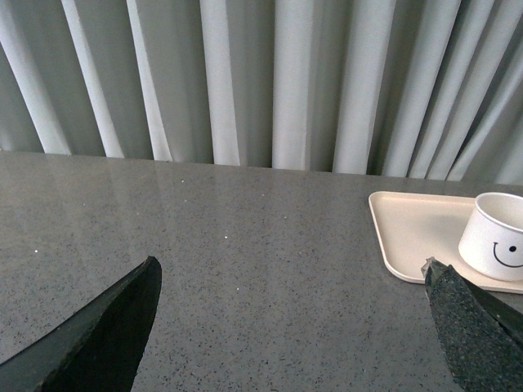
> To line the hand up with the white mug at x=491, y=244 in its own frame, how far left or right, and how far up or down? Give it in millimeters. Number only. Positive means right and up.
+278, -178
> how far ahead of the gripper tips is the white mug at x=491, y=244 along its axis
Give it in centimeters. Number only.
24.2
